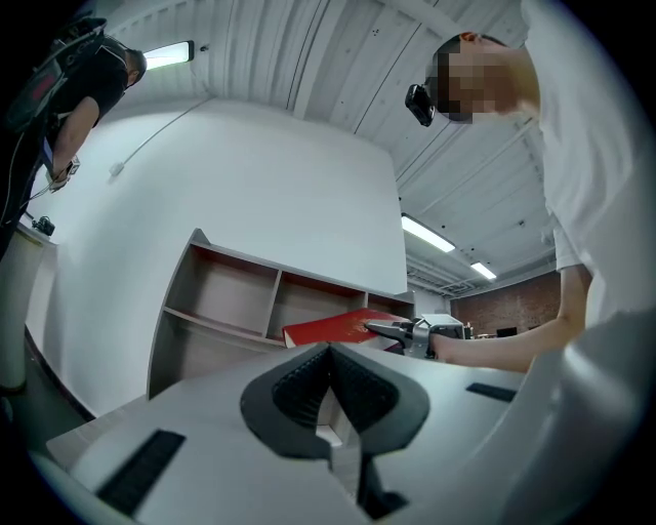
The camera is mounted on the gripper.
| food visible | No. |
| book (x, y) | (325, 329) |
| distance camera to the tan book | No tan book in view. |
